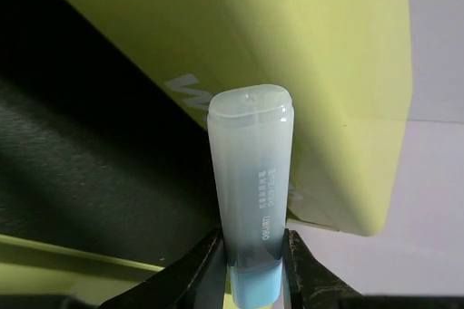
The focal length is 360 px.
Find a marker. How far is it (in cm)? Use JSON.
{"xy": [251, 175], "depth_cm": 10.9}
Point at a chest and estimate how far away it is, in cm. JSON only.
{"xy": [338, 77], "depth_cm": 13.2}
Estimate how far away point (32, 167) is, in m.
0.157
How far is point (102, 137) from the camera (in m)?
0.187
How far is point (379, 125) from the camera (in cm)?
20.5
